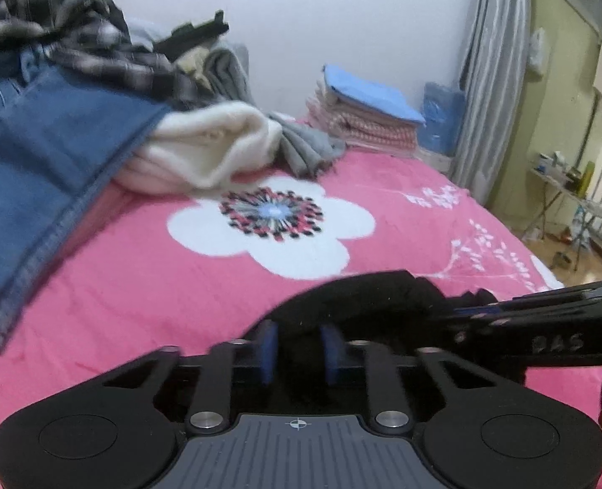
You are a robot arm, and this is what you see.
the point at 398,224 distance from lens (m) ... 0.400
distance the point at 398,224 to the point at 338,159 (m) ... 0.259
viewer distance to the point at 338,159 (m) ... 0.609
camera-to-point at 476,214 distance (m) ... 0.480
nearer of the point at 487,251 and the point at 526,111 ... point at 487,251
the point at 470,13 distance from lens (m) ... 1.231
direct distance the point at 487,251–the point at 179,40 (m) ... 0.600
